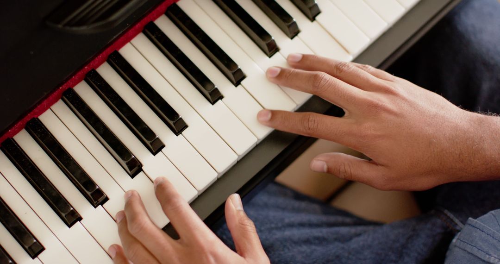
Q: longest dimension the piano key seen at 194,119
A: 14.2 centimeters
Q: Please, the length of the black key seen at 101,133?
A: 9.5 centimeters
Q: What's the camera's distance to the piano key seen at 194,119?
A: 55.7 centimeters
